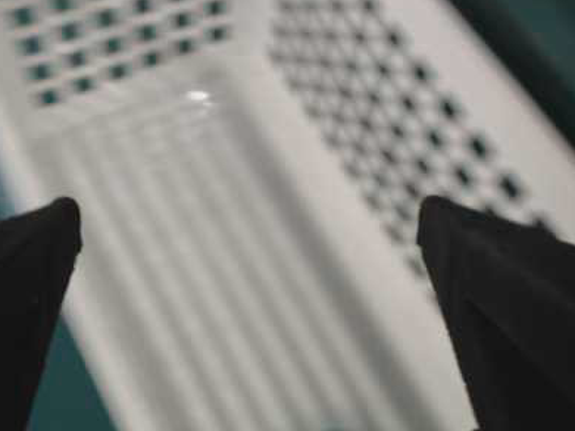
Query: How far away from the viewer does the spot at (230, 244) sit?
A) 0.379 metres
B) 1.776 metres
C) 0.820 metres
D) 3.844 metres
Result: A
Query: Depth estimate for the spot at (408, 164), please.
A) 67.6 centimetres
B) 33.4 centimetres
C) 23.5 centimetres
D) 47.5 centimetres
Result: B
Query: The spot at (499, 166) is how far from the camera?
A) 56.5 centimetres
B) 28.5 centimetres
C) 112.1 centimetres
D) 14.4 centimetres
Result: B
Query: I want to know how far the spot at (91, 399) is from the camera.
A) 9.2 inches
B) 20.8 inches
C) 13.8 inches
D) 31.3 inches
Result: C
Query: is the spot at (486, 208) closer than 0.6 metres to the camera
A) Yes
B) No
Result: A
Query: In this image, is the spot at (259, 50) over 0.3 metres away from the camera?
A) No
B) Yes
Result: B
